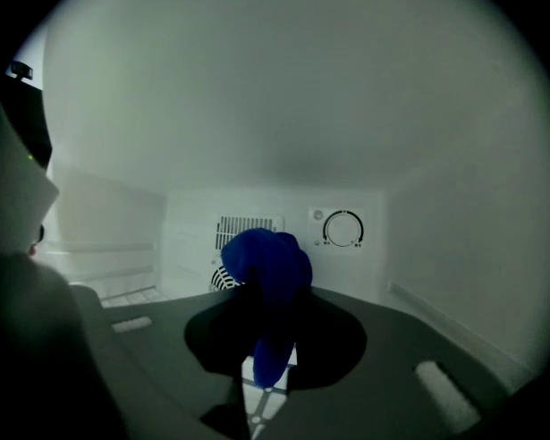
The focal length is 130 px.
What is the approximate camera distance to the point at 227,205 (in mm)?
180

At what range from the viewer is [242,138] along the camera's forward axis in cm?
8.4

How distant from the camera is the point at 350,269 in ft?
0.439

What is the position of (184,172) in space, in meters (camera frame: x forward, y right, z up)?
(0.135, -0.104, 0.054)

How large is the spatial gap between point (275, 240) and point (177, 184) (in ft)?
0.586

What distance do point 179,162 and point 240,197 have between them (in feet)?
0.273

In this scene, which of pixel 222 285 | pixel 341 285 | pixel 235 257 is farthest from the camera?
pixel 222 285

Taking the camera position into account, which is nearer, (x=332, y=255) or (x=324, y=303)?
(x=324, y=303)

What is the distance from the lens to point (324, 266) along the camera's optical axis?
0.467 feet

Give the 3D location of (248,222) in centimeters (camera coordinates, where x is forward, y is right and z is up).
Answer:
(17.1, -3.4, -0.3)

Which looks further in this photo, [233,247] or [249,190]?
[249,190]

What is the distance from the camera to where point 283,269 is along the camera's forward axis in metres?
0.083

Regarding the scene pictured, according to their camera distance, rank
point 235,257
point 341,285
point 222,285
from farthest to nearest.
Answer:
point 222,285, point 341,285, point 235,257

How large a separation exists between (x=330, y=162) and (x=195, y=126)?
10.1 cm

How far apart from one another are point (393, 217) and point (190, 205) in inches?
10.82

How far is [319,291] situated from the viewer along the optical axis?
0.277ft

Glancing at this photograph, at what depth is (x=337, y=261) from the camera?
0.455 ft

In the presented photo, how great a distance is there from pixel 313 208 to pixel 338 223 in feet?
0.106

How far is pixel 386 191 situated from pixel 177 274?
32.1 cm

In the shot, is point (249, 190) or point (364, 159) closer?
point (364, 159)

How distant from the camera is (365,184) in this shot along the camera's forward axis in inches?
4.64

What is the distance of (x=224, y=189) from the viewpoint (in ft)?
0.579

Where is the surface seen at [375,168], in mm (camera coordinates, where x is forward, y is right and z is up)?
(92, 83, 43)
